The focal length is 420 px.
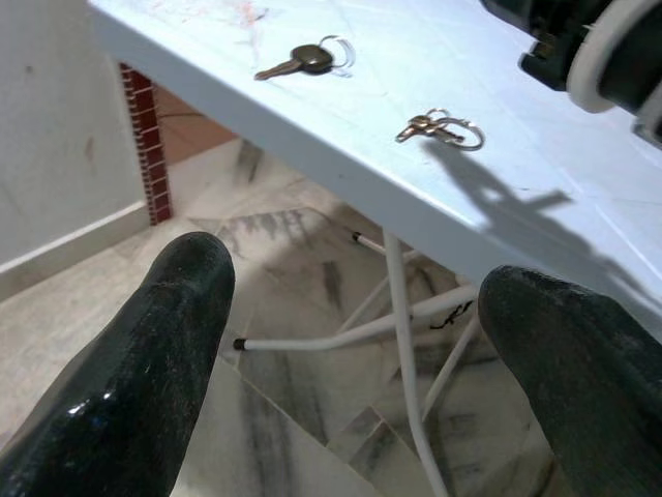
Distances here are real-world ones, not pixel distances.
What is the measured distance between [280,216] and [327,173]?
919 mm

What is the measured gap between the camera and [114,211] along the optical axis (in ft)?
3.28

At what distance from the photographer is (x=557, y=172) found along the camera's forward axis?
1.060 feet

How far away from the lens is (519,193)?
0.29 metres

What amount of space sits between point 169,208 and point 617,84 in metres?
1.09

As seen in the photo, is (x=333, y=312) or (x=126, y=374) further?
(x=333, y=312)

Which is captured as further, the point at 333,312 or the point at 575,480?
the point at 333,312

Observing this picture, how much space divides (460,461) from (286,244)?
2.156ft

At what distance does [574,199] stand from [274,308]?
2.571 feet

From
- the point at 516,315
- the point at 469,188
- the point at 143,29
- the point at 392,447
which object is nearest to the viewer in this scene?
the point at 516,315

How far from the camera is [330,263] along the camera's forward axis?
112.5 centimetres

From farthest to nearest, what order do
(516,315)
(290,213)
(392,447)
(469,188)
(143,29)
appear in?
(290,213), (392,447), (143,29), (469,188), (516,315)

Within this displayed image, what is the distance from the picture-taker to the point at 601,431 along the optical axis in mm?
64

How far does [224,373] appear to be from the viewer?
88.9 centimetres

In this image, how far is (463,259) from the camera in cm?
27.0

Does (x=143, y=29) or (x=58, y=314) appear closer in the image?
(x=143, y=29)

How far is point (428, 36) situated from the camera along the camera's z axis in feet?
1.55

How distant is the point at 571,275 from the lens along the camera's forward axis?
24.1 centimetres

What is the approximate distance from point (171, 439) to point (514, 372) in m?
0.07

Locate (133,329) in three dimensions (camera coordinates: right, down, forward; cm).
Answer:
(-3.0, 1.2, 6.3)

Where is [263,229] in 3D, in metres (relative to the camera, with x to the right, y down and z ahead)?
(-0.190, -0.052, 1.168)

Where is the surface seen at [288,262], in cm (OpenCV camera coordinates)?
(-11.4, 3.8, 110.0)

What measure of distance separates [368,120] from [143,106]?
749 mm
